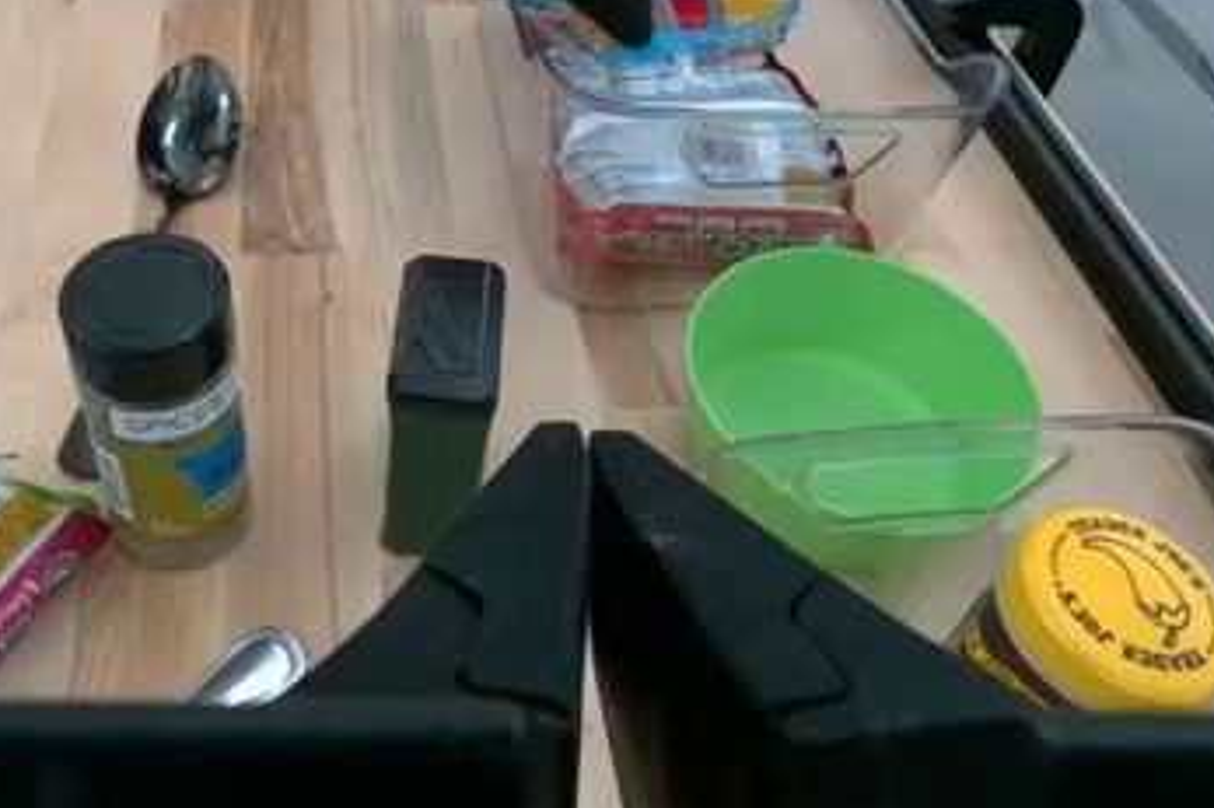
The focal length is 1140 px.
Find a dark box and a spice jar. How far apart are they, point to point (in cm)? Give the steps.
Dark box: pixel (439, 376), depth ≈ 31.7 cm
Spice jar: pixel (152, 404), depth ≈ 29.9 cm
Offset in the image plane ≈ 7.5 cm
Depth offset = 31.7 − 29.9 = 1.8 cm
Straight-line distance = √(offset in the image plane² + depth offset²) = √(7.5² + 1.8²) = 7.7 cm
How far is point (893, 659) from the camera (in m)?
0.06
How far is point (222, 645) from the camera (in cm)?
34.1
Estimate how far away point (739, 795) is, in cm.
6.2
